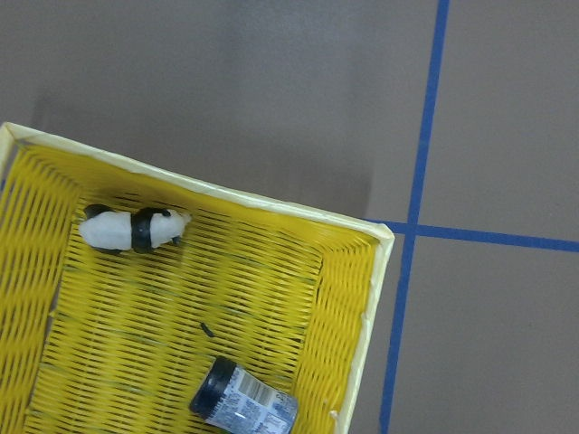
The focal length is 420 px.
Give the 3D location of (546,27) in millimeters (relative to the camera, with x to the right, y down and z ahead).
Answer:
(234, -171, 377)

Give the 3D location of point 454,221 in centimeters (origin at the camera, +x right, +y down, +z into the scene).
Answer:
(15.0, 0.6, 38.0)

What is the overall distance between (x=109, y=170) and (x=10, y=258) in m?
0.101

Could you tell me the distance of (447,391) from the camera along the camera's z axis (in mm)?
385

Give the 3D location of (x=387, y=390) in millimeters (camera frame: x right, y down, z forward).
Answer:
(90, 160, 382)

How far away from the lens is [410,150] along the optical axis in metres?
0.375

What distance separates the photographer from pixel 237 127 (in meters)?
0.365

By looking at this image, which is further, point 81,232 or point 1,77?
point 1,77

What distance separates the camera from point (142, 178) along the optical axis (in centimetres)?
30.4

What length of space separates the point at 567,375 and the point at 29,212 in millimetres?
491

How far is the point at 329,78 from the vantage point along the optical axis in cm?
36.8

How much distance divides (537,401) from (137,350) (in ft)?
1.214

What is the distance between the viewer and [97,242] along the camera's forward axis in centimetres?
31.6

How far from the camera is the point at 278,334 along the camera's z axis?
14.34 inches

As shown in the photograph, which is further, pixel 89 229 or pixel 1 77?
pixel 1 77

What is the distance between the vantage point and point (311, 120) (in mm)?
368

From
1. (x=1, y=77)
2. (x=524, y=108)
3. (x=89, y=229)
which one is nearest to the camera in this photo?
(x=89, y=229)

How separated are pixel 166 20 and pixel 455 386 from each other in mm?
418

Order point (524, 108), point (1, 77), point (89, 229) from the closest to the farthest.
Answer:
1. point (89, 229)
2. point (1, 77)
3. point (524, 108)

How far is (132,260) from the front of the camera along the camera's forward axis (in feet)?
1.172

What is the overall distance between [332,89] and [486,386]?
1.010 ft

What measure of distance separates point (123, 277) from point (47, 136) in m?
0.129
